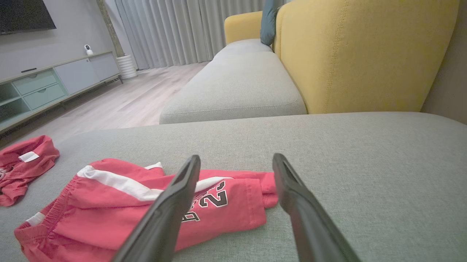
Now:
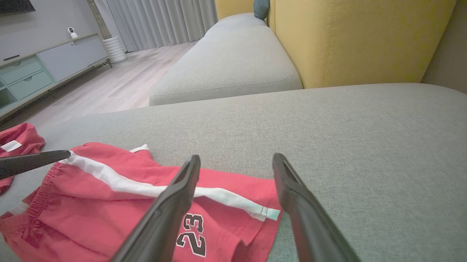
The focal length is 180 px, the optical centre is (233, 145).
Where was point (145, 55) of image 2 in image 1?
[155, 74]
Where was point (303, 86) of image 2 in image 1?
[307, 111]
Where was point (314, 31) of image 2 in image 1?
[318, 61]
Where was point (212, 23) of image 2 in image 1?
[220, 46]
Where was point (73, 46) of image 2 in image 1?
[88, 62]
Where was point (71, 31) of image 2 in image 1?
[87, 48]
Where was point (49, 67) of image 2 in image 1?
[63, 81]
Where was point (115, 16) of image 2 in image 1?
[130, 37]
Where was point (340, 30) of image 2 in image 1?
[343, 61]
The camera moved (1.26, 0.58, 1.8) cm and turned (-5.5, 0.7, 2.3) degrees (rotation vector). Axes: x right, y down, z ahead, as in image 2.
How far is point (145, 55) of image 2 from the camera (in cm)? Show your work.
Match in image 1: (155, 74)
Lens distortion: small
Corrected for the turn = (155, 74) rotated by (5.5, -0.7, -2.3) degrees = (146, 56)
Shift in x = 146 - 145 = 1 px, too small to triangulate
Depth: about 312.1 cm
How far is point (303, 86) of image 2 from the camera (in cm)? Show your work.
Match in image 1: (307, 111)
Lens distortion: small
Corrected for the turn = (307, 111) rotated by (5.5, -0.7, -2.3) degrees = (304, 90)
Shift in y = 90 - 86 = 4 px, too small to triangulate
Depth: about 62.0 cm
